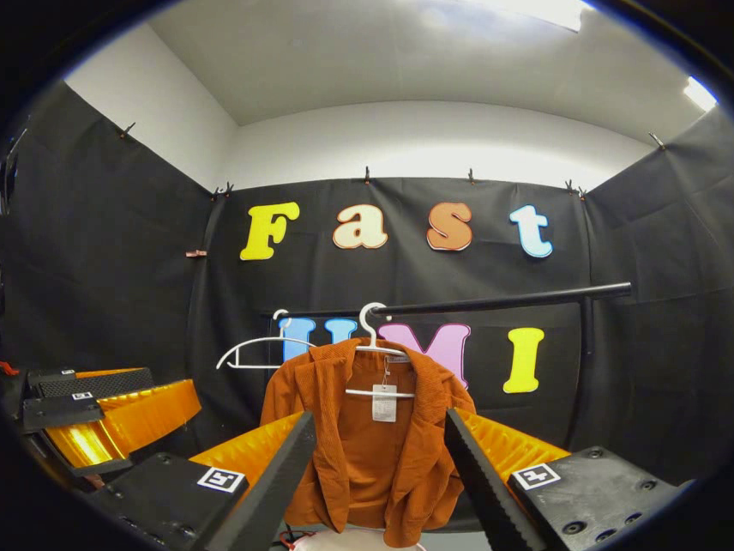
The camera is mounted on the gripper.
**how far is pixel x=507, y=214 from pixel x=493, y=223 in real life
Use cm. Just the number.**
10.2

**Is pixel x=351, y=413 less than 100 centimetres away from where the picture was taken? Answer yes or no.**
yes

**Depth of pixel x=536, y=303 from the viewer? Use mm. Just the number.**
314

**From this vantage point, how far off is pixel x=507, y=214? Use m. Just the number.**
1.098

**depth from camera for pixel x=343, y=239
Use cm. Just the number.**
113.7

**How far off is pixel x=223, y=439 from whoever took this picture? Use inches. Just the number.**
35.6

